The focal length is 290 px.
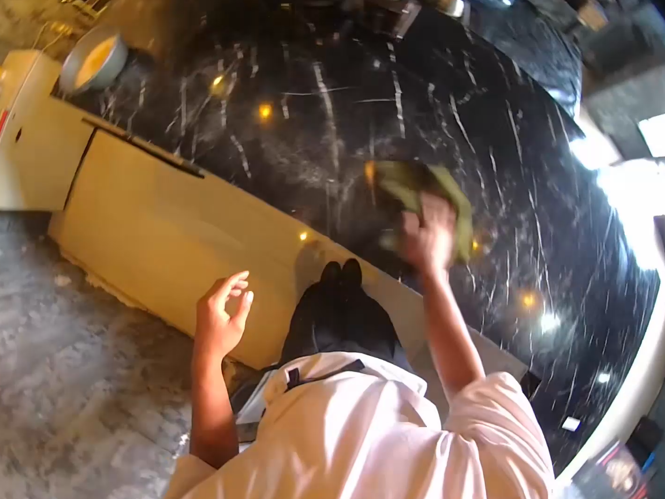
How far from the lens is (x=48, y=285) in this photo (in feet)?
3.430

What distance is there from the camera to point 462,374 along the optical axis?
0.407 metres

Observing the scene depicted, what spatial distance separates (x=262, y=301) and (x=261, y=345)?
0.853ft

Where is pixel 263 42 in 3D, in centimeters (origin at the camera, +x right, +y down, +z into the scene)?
(-15.6, -53.5, 58.4)

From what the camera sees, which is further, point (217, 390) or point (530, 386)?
point (530, 386)

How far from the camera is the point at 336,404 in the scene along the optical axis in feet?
1.129

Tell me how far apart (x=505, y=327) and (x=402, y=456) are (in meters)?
0.576

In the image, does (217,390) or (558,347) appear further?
(558,347)

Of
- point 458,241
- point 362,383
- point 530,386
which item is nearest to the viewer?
point 362,383

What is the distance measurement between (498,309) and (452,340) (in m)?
0.288

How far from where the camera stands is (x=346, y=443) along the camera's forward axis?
0.839ft

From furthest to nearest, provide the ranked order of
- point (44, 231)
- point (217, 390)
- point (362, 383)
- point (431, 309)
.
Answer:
point (44, 231)
point (431, 309)
point (362, 383)
point (217, 390)

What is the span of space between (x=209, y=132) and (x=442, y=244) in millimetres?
588

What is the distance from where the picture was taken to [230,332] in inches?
15.91

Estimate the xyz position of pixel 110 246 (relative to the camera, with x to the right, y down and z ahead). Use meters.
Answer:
(-1.539, -0.043, 1.574)

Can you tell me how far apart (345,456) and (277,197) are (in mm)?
513

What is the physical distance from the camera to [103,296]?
4.521 feet

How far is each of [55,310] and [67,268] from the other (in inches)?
28.41

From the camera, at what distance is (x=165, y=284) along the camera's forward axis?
163.4 centimetres

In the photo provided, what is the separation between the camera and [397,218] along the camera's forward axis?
0.598m

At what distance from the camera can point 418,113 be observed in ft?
1.989

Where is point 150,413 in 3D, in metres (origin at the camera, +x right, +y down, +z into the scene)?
(-0.699, 0.645, 0.824)
